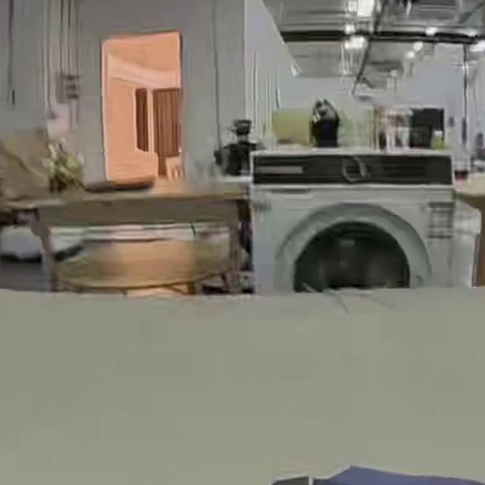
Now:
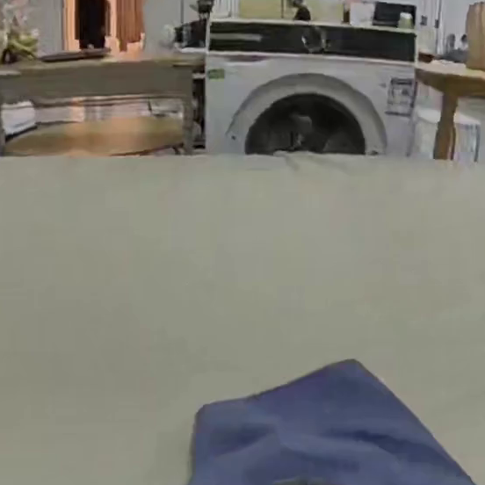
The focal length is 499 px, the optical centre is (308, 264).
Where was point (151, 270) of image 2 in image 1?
[224, 431]
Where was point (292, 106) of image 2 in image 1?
[336, 233]
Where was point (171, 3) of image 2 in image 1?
[207, 119]
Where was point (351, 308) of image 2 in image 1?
[418, 467]
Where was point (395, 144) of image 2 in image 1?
[438, 265]
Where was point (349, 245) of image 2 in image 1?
[410, 396]
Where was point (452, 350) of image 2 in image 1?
out of view
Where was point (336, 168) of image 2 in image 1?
[386, 305]
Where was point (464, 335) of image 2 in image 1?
out of view
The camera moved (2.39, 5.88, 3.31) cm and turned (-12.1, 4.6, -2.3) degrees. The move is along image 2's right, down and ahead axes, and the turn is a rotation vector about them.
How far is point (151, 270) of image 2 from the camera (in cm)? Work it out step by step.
Same point in image 1: (224, 431)
Lens distortion: too large to triangulate
Estimated depth ≈ 49.7 cm
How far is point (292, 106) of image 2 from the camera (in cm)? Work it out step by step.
Same point in image 1: (336, 233)
Lens distortion: too large to triangulate
Estimated depth ≈ 136.5 cm
